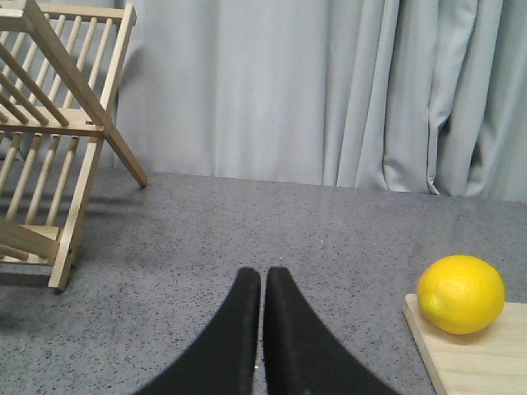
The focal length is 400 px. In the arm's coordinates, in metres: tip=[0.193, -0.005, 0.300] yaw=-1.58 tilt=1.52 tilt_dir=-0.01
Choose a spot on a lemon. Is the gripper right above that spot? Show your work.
Lemon: pixel (462, 288)
Going straight down, the gripper lands: below the picture
Error right in the picture ≈ 0.177 m
Error up in the picture ≈ 0.185 m
Picture right, in the arm's axes = (cos(yaw), sin(yaw)) = (cos(-1.58), sin(-1.58)) = (-0.009, -1.000)
Picture up, in the arm's axes = (-sin(yaw), cos(yaw)) = (1.000, -0.009)
Move = error right × picture right + error up × picture up = 0.177 × (-0.009, -1.000) + 0.185 × (1.000, -0.009) = (0.183, -0.179) m
New position = tip + move = (0.193, -0.005) + (0.183, -0.179) = (0.376, -0.184) m
Length of the move = √(0.183² + (-0.179)²) = 0.256 m
Lined up (within 0.02 m)? 0.256 ≥ 0.02, so no
